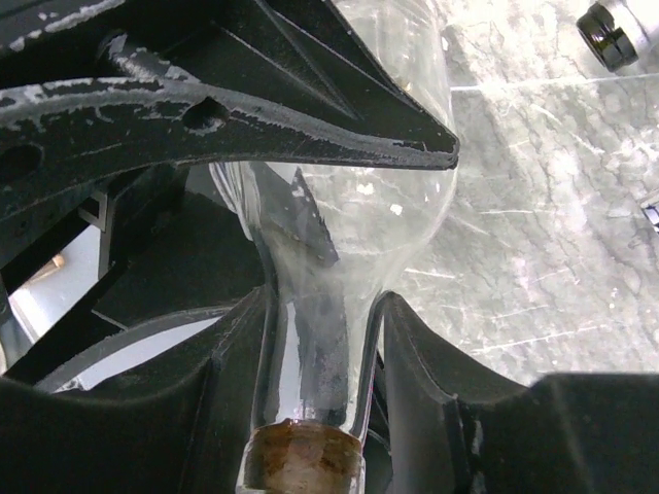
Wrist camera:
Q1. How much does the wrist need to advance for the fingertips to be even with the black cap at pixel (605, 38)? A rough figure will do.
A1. Roughly 9 centimetres

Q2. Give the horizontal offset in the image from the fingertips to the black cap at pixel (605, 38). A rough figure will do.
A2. Right: 11 centimetres

